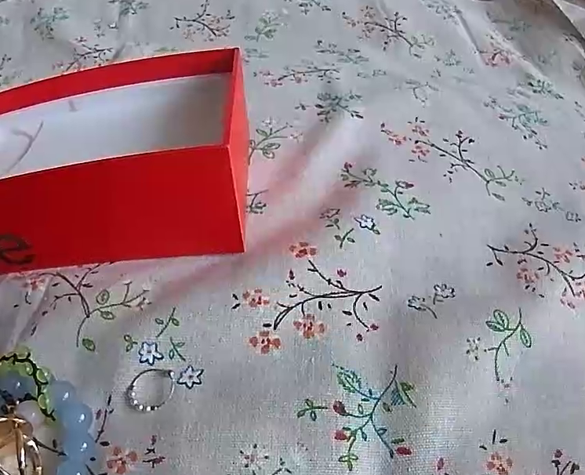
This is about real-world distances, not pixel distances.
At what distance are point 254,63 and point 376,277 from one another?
225mm

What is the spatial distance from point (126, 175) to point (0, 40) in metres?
0.391

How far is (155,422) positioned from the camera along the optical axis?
0.509 feet

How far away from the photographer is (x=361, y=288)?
199 mm

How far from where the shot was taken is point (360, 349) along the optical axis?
0.591ft

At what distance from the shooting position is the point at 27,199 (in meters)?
0.176

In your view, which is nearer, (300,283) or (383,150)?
(300,283)

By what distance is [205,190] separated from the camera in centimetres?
18.3

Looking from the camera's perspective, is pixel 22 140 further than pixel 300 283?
Yes

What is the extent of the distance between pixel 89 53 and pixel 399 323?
1.213 ft

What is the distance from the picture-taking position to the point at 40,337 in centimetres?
17.6

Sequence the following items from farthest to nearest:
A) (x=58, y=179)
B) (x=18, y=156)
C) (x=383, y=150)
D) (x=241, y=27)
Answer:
(x=241, y=27)
(x=383, y=150)
(x=18, y=156)
(x=58, y=179)

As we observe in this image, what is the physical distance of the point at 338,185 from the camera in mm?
245

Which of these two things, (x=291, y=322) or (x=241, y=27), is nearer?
(x=291, y=322)

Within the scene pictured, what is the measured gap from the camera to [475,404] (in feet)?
0.537

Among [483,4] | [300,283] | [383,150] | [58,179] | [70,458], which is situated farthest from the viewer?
[483,4]

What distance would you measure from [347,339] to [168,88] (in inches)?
5.94

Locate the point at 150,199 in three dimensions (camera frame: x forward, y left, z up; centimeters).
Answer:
(18.3, 5.4, 1.6)

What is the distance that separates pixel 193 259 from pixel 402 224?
0.096 metres

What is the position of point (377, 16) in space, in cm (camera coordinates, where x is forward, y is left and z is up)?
(41.2, -8.0, 20.9)

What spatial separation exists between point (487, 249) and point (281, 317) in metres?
0.106

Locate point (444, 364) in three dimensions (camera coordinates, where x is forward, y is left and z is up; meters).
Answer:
(0.173, -0.058, -0.045)

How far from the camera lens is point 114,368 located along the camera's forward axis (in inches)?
6.63
